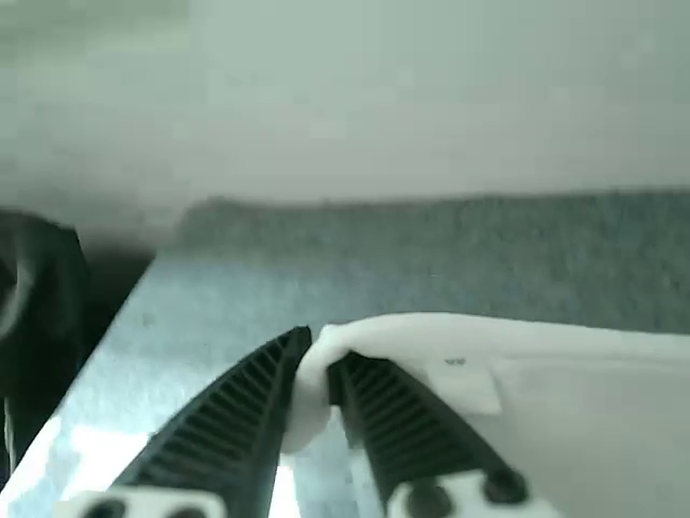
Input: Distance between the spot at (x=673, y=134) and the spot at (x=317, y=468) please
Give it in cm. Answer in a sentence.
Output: The distance separating the spot at (x=673, y=134) and the spot at (x=317, y=468) is roughly 39.4cm.
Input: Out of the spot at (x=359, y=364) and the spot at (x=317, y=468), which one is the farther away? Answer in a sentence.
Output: Checking the spot at (x=359, y=364) against the spot at (x=317, y=468), the farther from the camera turns out to be the spot at (x=317, y=468).
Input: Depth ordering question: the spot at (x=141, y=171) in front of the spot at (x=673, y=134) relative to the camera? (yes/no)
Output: No
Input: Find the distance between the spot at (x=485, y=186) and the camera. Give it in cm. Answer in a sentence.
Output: Along the camera's viewing axis, the spot at (x=485, y=186) is 49.5cm out.
